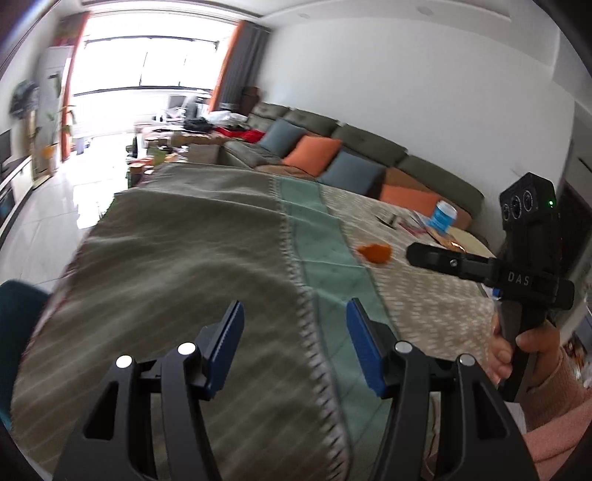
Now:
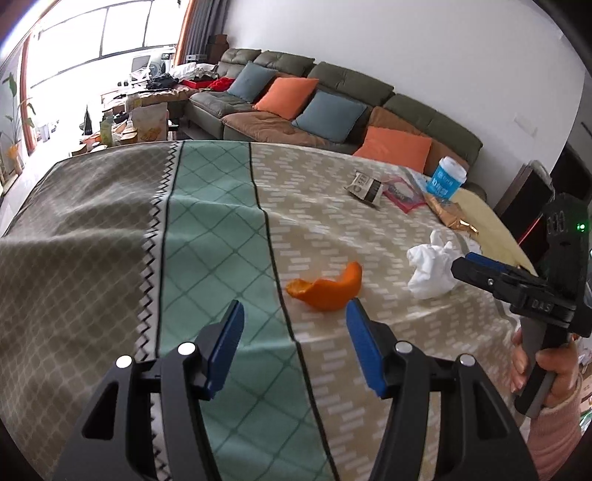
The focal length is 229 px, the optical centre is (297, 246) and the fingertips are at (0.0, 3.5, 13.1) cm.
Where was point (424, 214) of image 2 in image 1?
[426, 237]
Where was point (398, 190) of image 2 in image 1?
[408, 222]
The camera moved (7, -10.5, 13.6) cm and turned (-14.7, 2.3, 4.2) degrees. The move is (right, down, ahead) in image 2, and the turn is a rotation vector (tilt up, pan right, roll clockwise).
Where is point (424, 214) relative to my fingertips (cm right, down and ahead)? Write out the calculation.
Match in image 1: (426, 237)
Lens distortion: significant, but it mostly cancels in the depth
Without the rotation = (426, 237) rotated by (14.7, -2.3, -4.2) degrees = (417, 168)
Shift in y = 168 − 214 = -46 px
Pixels from centre = 168 − 246 = -78 px
Depth = (focal length × move down − pixels from centre × move ahead) / shift = (229 × (-10.5) − (-78) × 13.6) / (-46) = (-2404.5 − (-1060.8)) / (-46) = -1343.7 / (-46) = 29.2 cm
Right of the camera ≈ 18.4 cm
Down from the camera ≈ -4.6 cm
From the fingertips = (right, down, depth) − fingertips = (18.4, -4.6, 29.2) − (0.0, 3.5, 13.1) = (18.4, -8.1, 16.1) cm
Between the fingers? no
